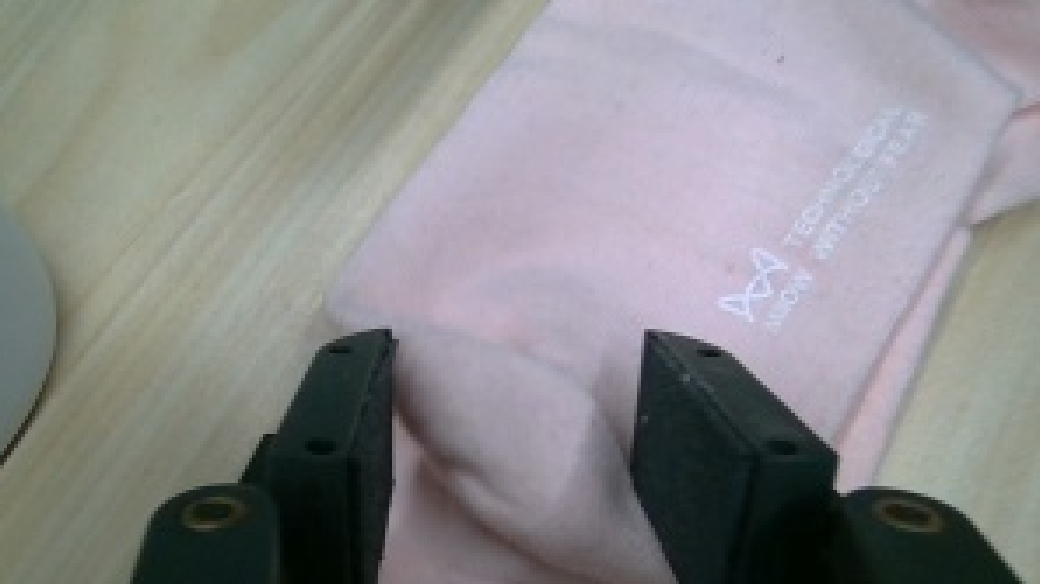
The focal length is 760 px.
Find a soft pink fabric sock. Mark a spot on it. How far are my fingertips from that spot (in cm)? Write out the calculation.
Where the fingertips would meet: at (533, 409), depth ≈ 11.2 cm
Soft pink fabric sock: at (716, 173), depth ≈ 12.3 cm
Forward = object depth - fingertip depth = 12.3 - 11.2 = 1.1 cm
Right of the fingertips ≈ 3.1 cm
Down from the fingertips ≈ -3.8 cm
Distance = √(forward² + right² + down²) = √(1.1² + 3.1² + (-3.8)²) = 5.0 cm
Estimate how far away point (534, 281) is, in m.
0.119
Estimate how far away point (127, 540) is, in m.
0.123
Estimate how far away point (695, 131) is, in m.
0.126
